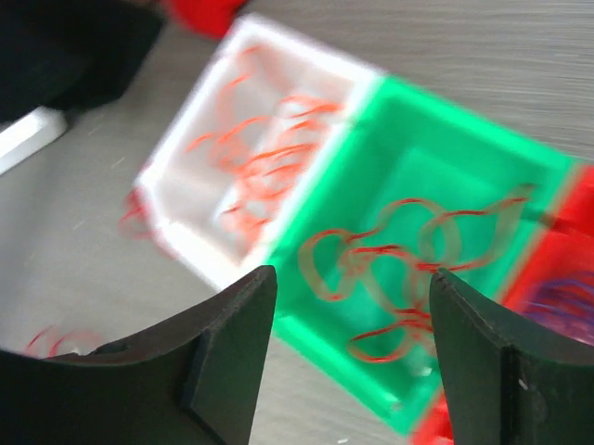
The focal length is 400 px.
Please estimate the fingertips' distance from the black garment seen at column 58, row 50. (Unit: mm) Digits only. 267
